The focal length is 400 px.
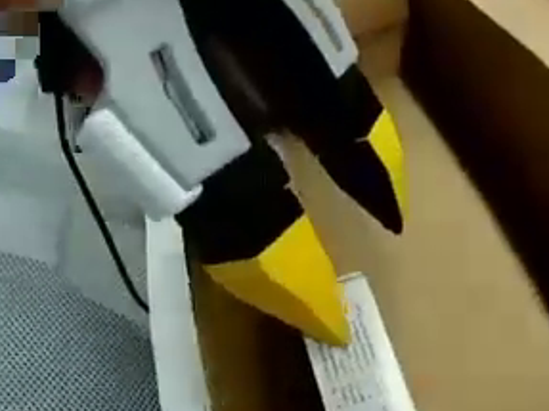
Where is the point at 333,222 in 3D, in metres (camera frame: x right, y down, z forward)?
(0.034, 0.010, 0.228)

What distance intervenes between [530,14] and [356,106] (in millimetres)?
133

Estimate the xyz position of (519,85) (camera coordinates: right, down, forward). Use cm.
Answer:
(10.1, -5.7, 14.7)

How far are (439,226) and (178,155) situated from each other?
157mm

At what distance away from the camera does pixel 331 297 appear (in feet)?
0.361

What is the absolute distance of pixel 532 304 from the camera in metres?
0.155

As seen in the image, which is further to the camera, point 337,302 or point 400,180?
point 400,180

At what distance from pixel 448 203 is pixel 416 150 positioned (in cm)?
4.4

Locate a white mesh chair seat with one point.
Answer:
(14, 400)

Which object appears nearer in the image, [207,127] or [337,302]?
[207,127]

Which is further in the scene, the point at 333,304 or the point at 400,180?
the point at 400,180

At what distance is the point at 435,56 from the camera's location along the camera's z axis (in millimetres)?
226

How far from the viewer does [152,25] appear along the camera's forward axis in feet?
0.272

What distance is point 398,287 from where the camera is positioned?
191 millimetres

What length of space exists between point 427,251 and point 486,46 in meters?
0.109

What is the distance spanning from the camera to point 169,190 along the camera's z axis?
0.282ft

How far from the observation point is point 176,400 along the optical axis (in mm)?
217

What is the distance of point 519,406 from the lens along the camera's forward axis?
0.443 ft
